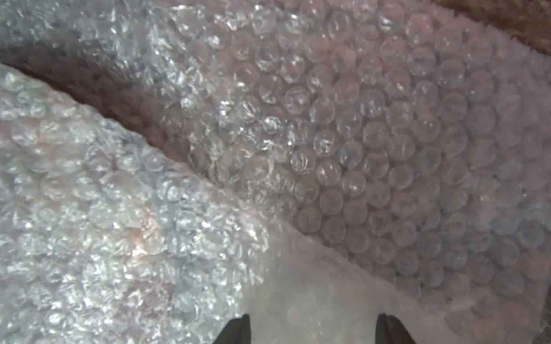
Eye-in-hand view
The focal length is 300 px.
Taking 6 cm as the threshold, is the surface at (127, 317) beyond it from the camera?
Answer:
Yes
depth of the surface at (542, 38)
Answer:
9.8 cm
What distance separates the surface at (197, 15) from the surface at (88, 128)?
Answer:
5.8 cm
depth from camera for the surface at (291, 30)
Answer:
11.6 cm
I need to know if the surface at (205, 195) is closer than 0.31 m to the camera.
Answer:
Yes
